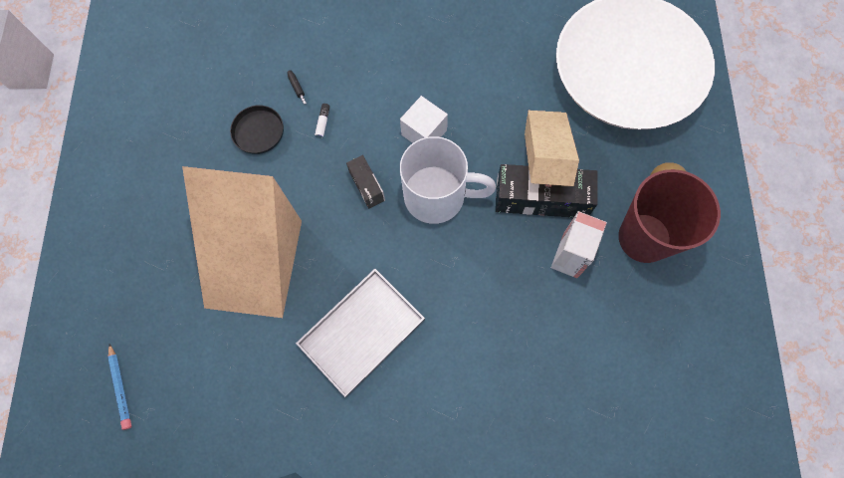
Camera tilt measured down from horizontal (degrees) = 72
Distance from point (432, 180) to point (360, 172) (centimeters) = 9
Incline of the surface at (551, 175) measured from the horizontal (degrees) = 54
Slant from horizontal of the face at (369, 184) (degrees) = 0
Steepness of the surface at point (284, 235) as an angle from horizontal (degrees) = 90
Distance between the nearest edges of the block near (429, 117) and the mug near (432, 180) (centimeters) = 2
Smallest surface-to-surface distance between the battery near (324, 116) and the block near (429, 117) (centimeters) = 9
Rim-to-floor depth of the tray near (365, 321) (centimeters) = 1
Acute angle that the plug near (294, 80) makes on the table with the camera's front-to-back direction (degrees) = 22
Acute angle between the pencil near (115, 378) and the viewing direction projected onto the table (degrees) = 16
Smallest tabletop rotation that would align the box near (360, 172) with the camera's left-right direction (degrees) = 62
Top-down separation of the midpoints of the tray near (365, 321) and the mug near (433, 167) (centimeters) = 18
